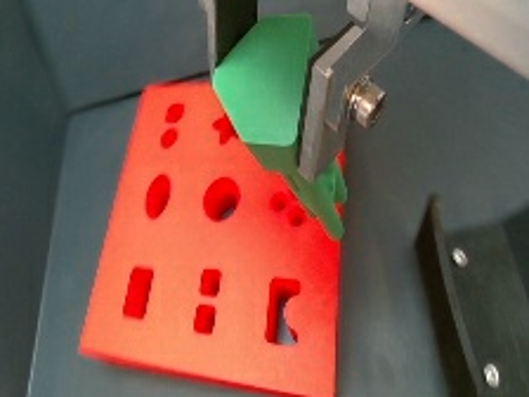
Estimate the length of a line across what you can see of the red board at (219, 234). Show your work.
Real size ≈ 22.9 cm
Opposite edges: (111, 214), (339, 257)
Size in pixels = √((339 − 111)² + (257 − 214)²) = 232 px
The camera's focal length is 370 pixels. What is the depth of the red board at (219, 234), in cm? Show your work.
Depth = focal length × real size / size in pixels = 370 × 22.9 / 232 = 36.5 cm
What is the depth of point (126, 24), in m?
0.478
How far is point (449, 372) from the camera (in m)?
0.295
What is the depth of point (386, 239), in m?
0.362
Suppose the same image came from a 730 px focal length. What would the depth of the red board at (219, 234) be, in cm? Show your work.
Depth = focal length × real size / size in pixels = 730 × 22.9 / 232 = 72.1 cm
